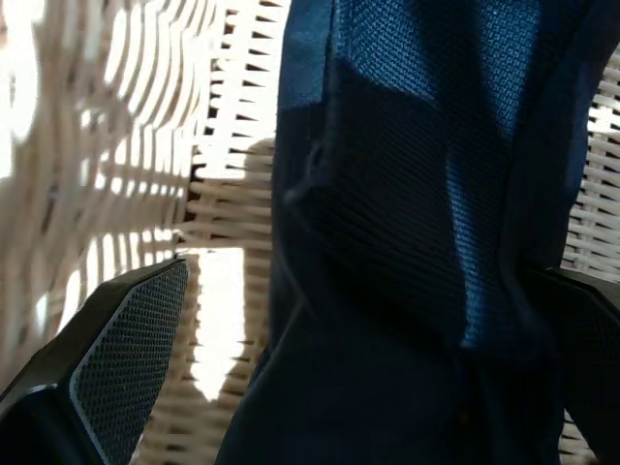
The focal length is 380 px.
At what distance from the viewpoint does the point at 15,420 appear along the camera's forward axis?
5.6 centimetres

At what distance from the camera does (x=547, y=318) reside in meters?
0.097

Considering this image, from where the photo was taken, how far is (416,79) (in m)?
0.102

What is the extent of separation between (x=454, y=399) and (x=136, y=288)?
0.083 meters

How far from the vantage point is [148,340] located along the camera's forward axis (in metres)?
0.086

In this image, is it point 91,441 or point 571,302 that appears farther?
point 571,302

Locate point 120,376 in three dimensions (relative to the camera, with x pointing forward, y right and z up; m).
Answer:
(0.074, -0.037, -0.027)

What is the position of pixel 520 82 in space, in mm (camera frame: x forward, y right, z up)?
(104, 59, 42)

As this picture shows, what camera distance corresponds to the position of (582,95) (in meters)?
0.106

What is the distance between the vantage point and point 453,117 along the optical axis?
0.339 ft

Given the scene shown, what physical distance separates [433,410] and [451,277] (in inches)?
1.35

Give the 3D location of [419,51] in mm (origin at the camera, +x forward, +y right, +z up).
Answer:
(101, 30, 49)

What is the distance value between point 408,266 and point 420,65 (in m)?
0.054

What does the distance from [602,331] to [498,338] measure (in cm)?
2.2

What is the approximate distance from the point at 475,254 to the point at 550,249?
30mm

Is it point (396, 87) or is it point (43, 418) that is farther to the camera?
point (396, 87)

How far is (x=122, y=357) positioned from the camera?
0.245 ft

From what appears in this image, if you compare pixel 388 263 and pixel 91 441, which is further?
pixel 388 263

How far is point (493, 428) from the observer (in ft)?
0.313

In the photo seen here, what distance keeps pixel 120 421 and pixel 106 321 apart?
0.020 meters

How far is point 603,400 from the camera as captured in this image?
83mm
